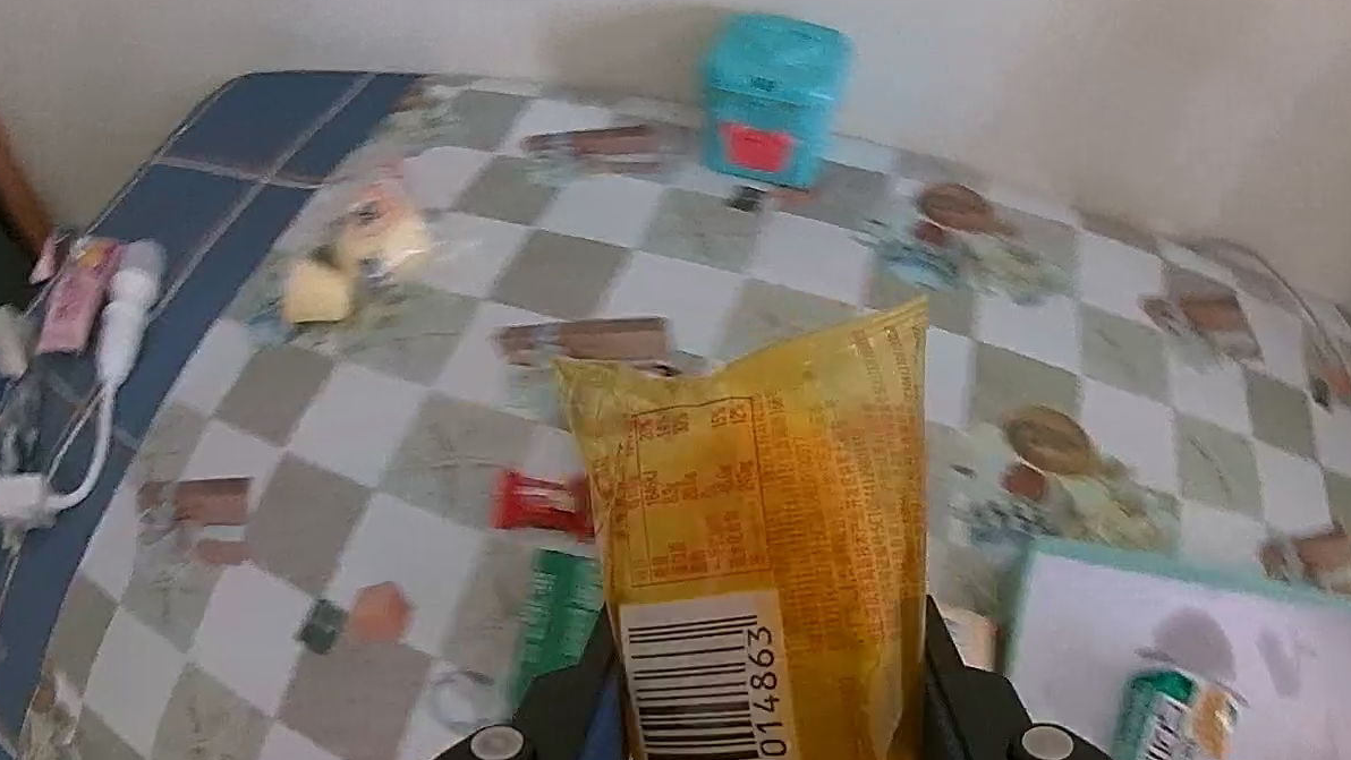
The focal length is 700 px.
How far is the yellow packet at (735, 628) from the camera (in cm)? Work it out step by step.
Actual size ≈ 4.3 cm
Opposite edges: (620, 645), (923, 601)
Apparent size = sqrt((923 - 620)^2 + (645 - 601)^2) = 306 px
Depth = focal length * actual size / apparent size = 700 * 4.3 / 306 = 9.8 cm
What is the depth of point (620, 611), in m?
0.10
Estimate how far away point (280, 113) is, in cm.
45.2
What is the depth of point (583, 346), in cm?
35.1
